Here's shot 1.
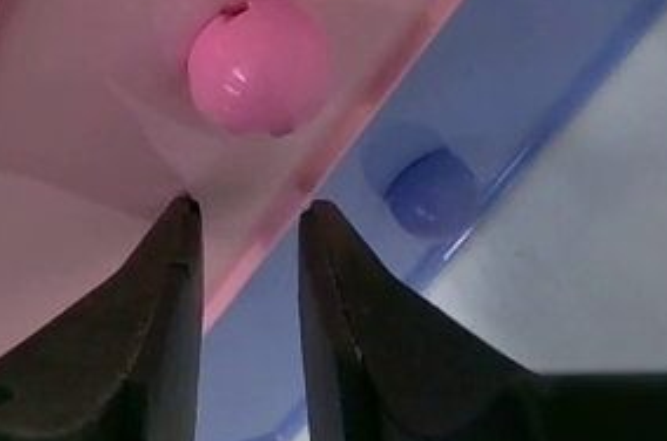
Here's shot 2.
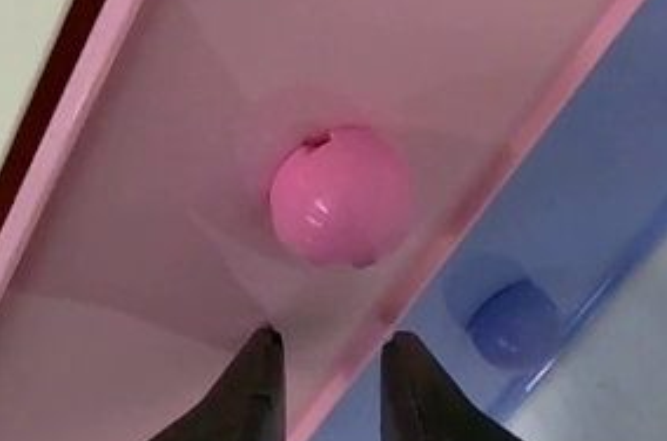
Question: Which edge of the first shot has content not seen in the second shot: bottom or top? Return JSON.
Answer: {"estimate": "bottom"}

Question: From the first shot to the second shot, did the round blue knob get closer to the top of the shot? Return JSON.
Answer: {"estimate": "no"}

